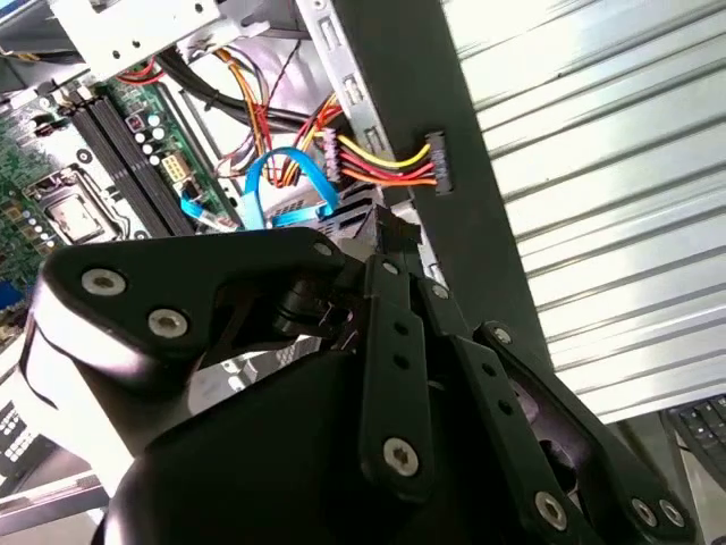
Q1. How far away from the viewer does the black power connector at (x=439, y=170) sit (meters)? Number only.
A1. 0.175

Q2. the depth at the spot at pixel (x=508, y=244) (meters)? Number only.
A2. 0.207

Q3. Work out which of the spot at pixel (x=543, y=408) and the spot at pixel (x=378, y=107) is closer to the camera.
A3. spot at pixel (x=543, y=408)

Q4. What's the distance to the spot at pixel (x=702, y=90) from the camera position (meters)? Number only.
A4. 0.335

Q5. Depth estimate for the spot at pixel (x=125, y=369), please. (Unit: meters) Number only.
A5. 0.066

Q6. how far away is the spot at pixel (x=297, y=131) from the camera in this shot
(Unit: meters) Number only.
A6. 0.291

Q7. The spot at pixel (x=581, y=330): less than 1 m from camera?
A7. yes

Q8. What's the spatial distance between the spot at pixel (x=508, y=244) and the black power connector at (x=439, y=170) (meters)? Number only.
A8. 0.057

